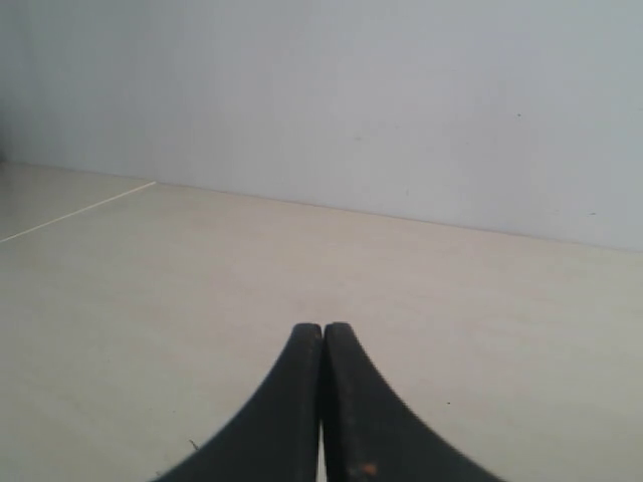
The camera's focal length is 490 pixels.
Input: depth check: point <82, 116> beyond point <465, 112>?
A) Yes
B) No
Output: A
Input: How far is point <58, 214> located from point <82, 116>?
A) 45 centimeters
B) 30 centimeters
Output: B
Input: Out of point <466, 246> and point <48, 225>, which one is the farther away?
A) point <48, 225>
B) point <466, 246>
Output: A
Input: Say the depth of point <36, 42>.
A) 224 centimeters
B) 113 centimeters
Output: B
